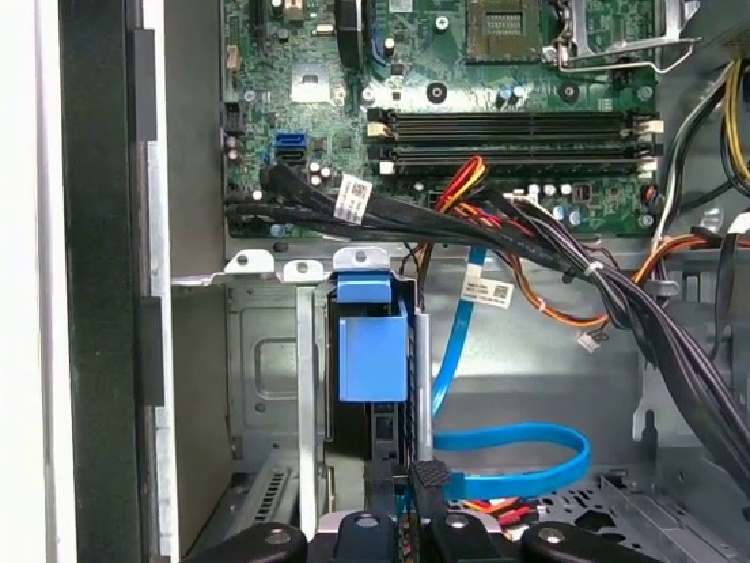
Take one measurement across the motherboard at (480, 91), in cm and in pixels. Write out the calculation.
Real size ≈ 24.2 cm
Edge pixels: (223, 91), (654, 91)
Apparent size = 654 - 223 = 431 px
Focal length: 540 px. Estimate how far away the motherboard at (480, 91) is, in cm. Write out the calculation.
Depth = focal length × real size / apparent size = 540 × 24.2 / 431 = 30.3 cm
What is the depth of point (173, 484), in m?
0.157
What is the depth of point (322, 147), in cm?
30.1
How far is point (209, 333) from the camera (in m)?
0.279
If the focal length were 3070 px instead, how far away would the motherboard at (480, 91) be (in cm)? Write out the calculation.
Depth = focal length × real size / apparent size = 3070 × 24.2 / 431 = 172.4 cm
